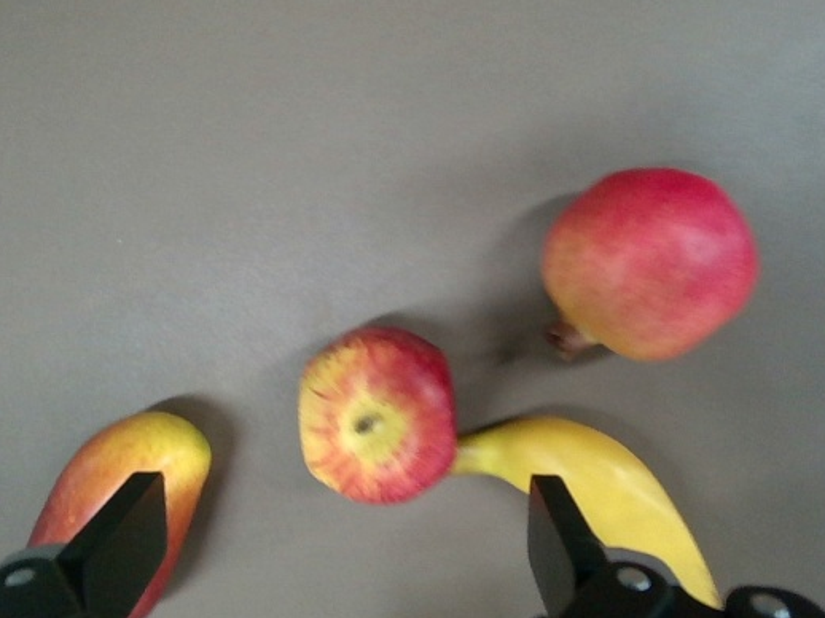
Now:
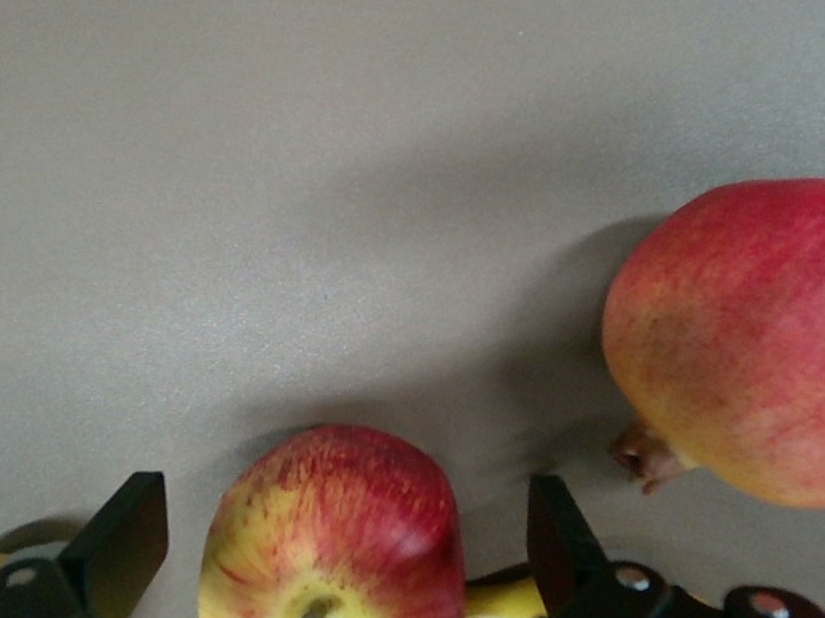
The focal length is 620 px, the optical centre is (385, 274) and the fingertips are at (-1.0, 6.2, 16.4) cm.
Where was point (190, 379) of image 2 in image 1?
[274, 302]
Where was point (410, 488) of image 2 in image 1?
[423, 351]
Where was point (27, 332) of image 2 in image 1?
[162, 270]
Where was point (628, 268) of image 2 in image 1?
[554, 222]
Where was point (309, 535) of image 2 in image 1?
[364, 372]
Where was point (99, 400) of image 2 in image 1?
[212, 316]
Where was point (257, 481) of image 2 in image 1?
[329, 349]
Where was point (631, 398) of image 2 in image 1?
[553, 298]
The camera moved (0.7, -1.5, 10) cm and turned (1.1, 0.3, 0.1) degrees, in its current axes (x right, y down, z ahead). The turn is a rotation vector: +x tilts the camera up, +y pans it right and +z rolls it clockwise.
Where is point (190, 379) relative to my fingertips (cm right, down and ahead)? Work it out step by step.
In image 1: (274, 302)
Lens distortion: small
Without the rotation = (274, 302) rotated by (-1.1, -0.3, -0.1) degrees = (271, 314)
Shift in x = 271 - 190 = 81 px
Pixels from centre = 271 - 385 = -114 px
Depth = (focal length * move right - pixels from centre * move ahead) / shift = (620 * 0.7 - (-114) * 10) / 81 = (434 - (-1140)) / 81 = 1574 / 81 = 19.4 cm
Right of the camera = (x - centre x) * depth / focal length = (190 - 385) * 19.4 / 620 = -6.1 cm
Down from the camera = (y - centre y) * depth / focal length = (379 - 274) * 19.4 / 620 = 3.3 cm
Offset = (right, down, depth) - fingertips = (-6.1, 3.3, 19.4) - (-1.0, 6.2, 16.4) = (-5.1, -2.9, 3.0) cm
Between the fingers? no
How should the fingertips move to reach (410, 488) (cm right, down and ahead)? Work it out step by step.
In image 1: (423, 351)
Lens distortion: small
Without the rotation = (423, 351) rotated by (-1.1, -0.3, -0.1) degrees = (420, 363)
Shift in y = 363 - 488 = -125 px
Pixels from centre = 363 - 274 = 89 px
Depth = (focal length * move down - pixels from centre * move ahead) / shift = (620 * (-1.5) - 89 * 10) / (-125) = (-930 - 890) / (-125) = -1820 / (-125) = 14.6 cm
Right of the camera = (x - centre x) * depth / focal length = (410 - 385) * 14.6 / 620 = 0.6 cm
Down from the camera = (y - centre y) * depth / focal length = (488 - 274) * 14.6 / 620 = 5.0 cm
Offset = (right, down, depth) - fingertips = (0.6, 5.0, 14.6) - (-1.0, 6.2, 16.4) = (1.6, -1.2, -1.8) cm
Between the fingers? maybe
